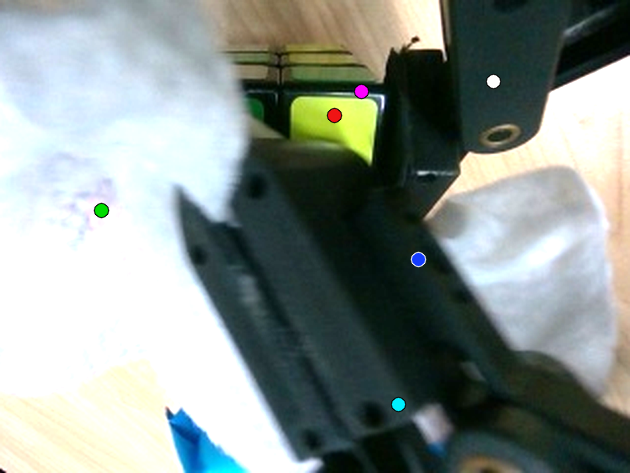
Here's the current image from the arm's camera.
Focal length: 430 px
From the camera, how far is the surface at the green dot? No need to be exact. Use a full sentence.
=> The camera sees the surface at the green dot at a depth of 0.07 m.
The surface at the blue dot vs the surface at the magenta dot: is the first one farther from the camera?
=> nope
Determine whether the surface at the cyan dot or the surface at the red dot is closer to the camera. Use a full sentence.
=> Of the surface at the red dot and the surface at the cyan dot, the one nearer the lens is the surface at the cyan dot.
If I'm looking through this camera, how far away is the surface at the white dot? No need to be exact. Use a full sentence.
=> The estimated depth of the surface at the white dot from the camera is 0.06 m.
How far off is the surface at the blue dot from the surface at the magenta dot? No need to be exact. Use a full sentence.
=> The Euclidean distance from the surface at the magenta dot to the surface at the blue dot measures 0.04 m.
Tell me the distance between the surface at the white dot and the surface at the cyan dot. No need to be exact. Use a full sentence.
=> The surface at the cyan dot lies at a distance from the surface at the white dot of about 0.05 m.
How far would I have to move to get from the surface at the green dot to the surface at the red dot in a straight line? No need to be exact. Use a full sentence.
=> In the real scene, the surface at the green dot and the surface at the red dot are separated by 0.04 m, point to point.
